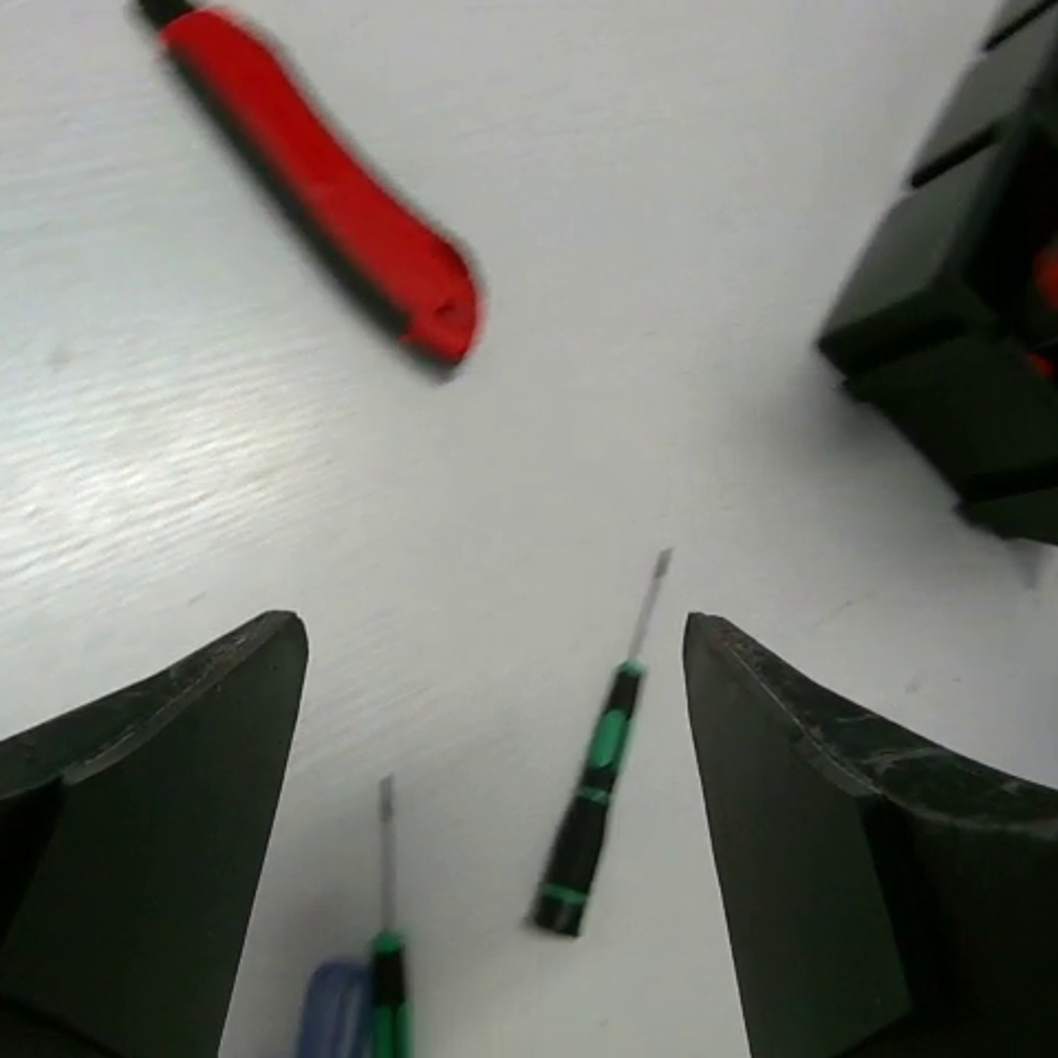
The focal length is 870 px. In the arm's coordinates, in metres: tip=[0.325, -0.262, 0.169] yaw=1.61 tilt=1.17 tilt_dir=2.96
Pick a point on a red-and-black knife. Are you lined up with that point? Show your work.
Red-and-black knife: at (402, 270)
Spot straight below the gripper: (297, 681)
Gap right in the image ≈ 0.019 m
Gap up in the image ≈ 0.135 m
Image right, in the arm's axes = (cos(yaw), sin(yaw)) = (cos(1.61), sin(1.61)) = (-0.039, 0.999)
Image up, in the arm's axes = (-sin(yaw), cos(yaw)) = (-0.999, -0.039)
Move = gap right × image right + gap up × image up = 0.019 × (-0.039, 0.999) + 0.135 × (-0.999, -0.039) = (-0.136, 0.014) m
Target = tip + move = (0.325, -0.262) + (-0.136, 0.014) = (0.189, -0.248) m
Length of the move = √((-0.136)² + 0.014²) = 0.137 m
Lined up (within 0.02 m)? 0.137 ≥ 0.02, so no
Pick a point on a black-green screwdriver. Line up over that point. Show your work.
Black-green screwdriver: at (565, 891)
Spot straight below the gripper: (297, 681)
Gap right in the image ≈ 0.092 m
Gap up in the image ≈ -0.069 m
Image right, in the arm's axes = (cos(yaw), sin(yaw)) = (cos(1.61), sin(1.61)) = (-0.039, 0.999)
Image up, in the arm's axes = (-sin(yaw), cos(yaw)) = (-0.999, -0.039)
Move = gap right × image right + gap up × image up = 0.092 × (-0.039, 0.999) + (-0.069) × (-0.999, -0.039) = (0.065, 0.095) m
Target = tip + move = (0.325, -0.262) + (0.065, 0.095) = (0.390, -0.167) m
Length of the move = √(0.065² + 0.095²) = 0.115 m
Lined up to begin with (within 0.02 m)? 0.115 ≥ 0.02, so no
